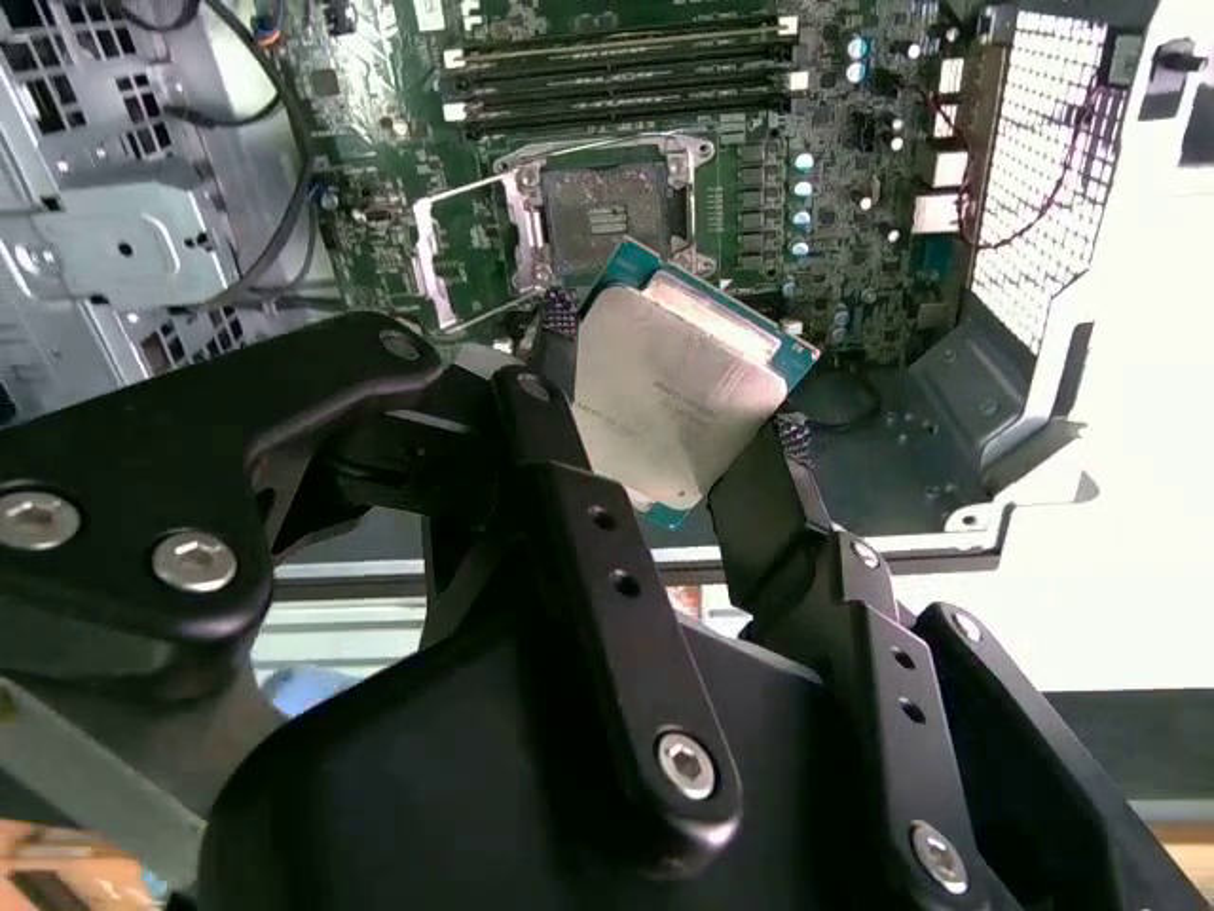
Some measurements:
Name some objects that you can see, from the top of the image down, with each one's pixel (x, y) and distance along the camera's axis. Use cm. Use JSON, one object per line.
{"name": "green computer motherboard", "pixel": [478, 158], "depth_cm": 35.2}
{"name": "metal CPU socket", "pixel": [588, 213], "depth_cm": 36.1}

